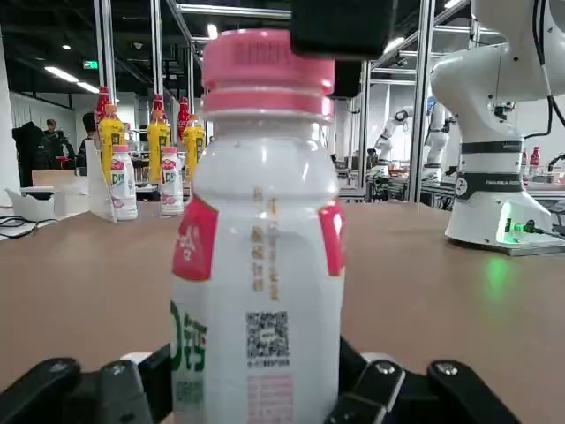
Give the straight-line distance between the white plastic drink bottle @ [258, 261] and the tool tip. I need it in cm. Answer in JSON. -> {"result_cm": 7.3}
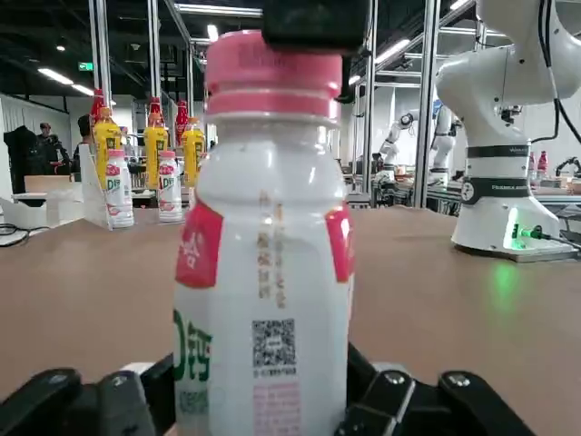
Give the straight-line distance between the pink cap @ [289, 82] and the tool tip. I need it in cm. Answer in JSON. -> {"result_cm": 10.7}
